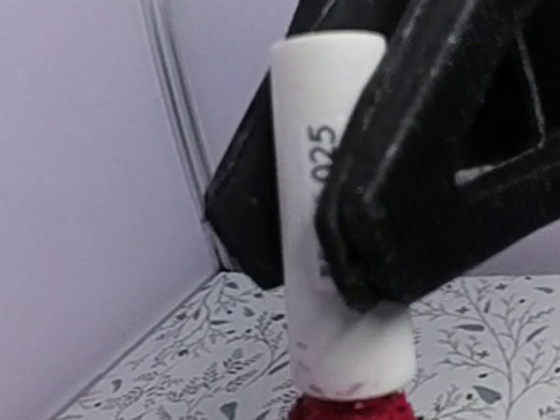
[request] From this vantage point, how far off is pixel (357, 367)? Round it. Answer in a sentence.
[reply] Pixel (357, 367) sits 0.07 metres from the camera.
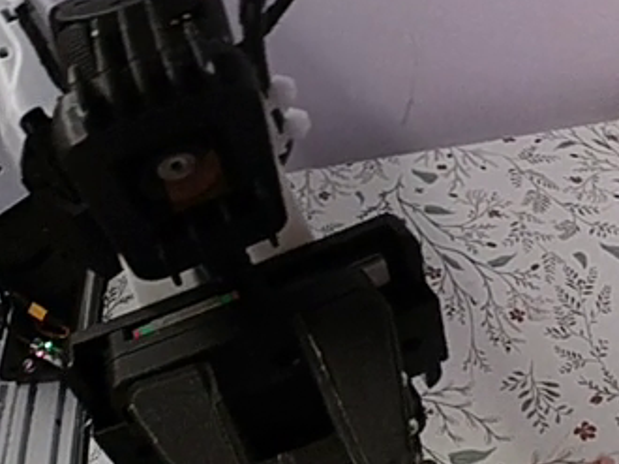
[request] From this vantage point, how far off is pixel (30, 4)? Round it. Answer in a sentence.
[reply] Pixel (30, 4) sits 0.29 metres from the camera.
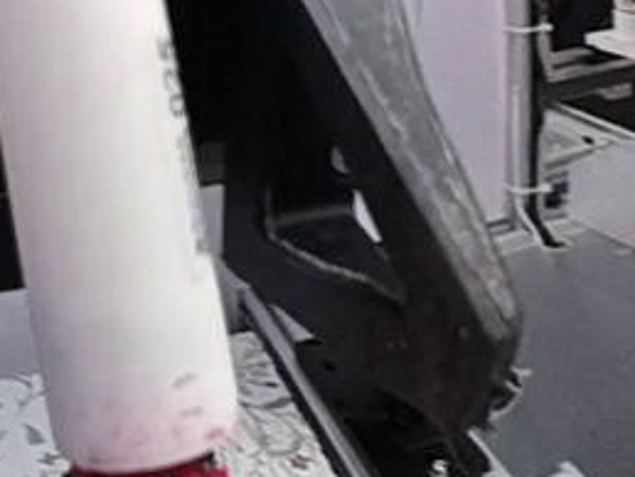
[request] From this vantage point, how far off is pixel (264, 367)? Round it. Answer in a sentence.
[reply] Pixel (264, 367) sits 0.65 metres from the camera.
